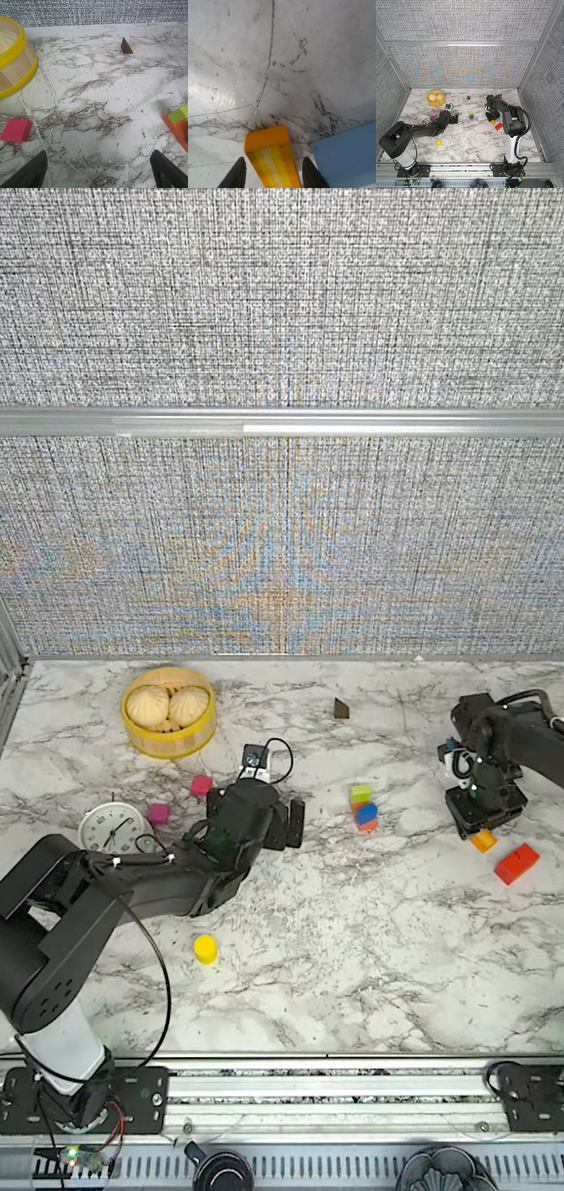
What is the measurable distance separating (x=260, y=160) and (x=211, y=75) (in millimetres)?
58

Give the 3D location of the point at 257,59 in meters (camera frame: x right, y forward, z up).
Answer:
(-0.013, 0.066, 0.017)

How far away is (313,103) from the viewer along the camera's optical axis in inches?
3.27

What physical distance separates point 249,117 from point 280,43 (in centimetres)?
4.8

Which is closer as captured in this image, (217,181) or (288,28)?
(288,28)

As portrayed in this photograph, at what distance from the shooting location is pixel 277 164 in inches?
3.35

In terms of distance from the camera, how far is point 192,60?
6.3 centimetres

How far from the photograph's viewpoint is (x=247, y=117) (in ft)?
0.274

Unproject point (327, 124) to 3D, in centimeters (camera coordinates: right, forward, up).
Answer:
(3.2, 9.3, -2.0)

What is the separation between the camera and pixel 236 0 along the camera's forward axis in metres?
0.054

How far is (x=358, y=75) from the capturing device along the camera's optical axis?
0.253 feet

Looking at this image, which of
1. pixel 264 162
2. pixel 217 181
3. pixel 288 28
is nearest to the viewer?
pixel 288 28

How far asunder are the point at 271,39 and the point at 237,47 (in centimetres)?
1.8

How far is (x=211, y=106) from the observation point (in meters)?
0.077

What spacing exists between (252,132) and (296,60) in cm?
5.4

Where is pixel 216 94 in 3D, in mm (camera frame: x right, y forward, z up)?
(-39, 73, 0)

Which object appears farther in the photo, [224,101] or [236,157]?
[236,157]

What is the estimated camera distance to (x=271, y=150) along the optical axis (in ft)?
0.258

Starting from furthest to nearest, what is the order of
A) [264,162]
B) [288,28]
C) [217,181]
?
[217,181] → [264,162] → [288,28]

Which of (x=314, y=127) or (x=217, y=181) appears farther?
(x=217, y=181)

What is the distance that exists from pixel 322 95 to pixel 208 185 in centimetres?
12.6

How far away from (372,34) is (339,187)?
0.081 metres

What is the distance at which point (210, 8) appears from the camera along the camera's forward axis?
5.4 centimetres
